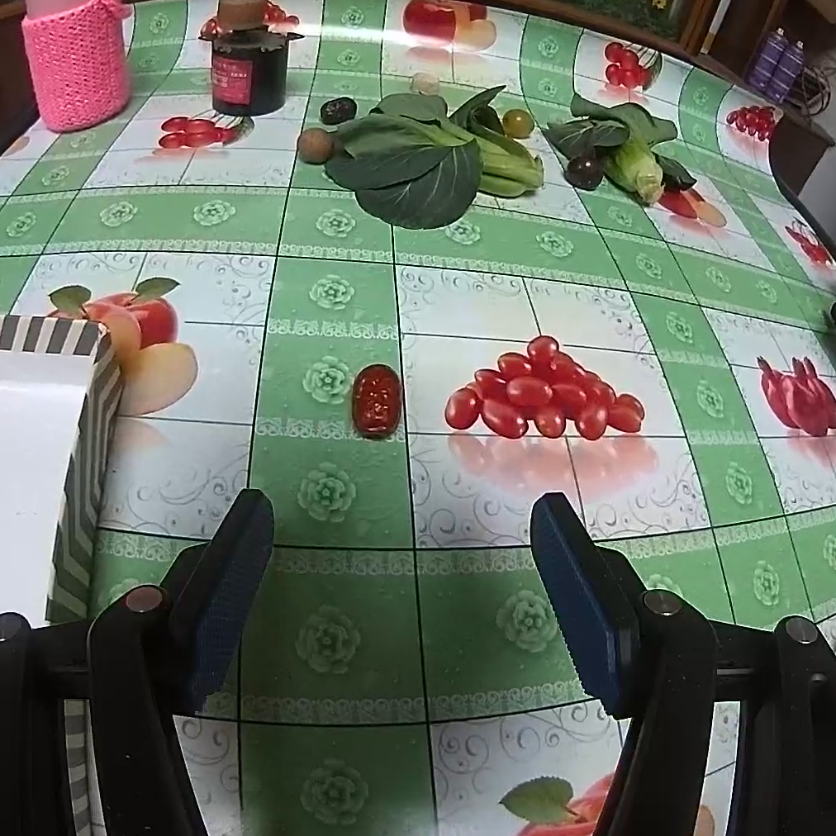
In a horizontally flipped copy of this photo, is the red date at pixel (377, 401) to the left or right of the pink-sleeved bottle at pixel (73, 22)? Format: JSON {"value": "left"}
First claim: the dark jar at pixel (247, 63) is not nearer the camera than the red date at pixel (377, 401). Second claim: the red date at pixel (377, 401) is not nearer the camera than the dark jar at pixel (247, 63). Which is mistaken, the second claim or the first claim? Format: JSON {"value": "the second claim"}
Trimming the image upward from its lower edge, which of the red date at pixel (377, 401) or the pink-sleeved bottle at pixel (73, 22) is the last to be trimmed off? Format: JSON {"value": "the pink-sleeved bottle"}
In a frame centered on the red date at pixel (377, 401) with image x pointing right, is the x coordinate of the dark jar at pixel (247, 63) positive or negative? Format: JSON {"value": "negative"}
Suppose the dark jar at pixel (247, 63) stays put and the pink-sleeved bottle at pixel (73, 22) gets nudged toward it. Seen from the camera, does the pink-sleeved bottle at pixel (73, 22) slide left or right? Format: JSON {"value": "right"}
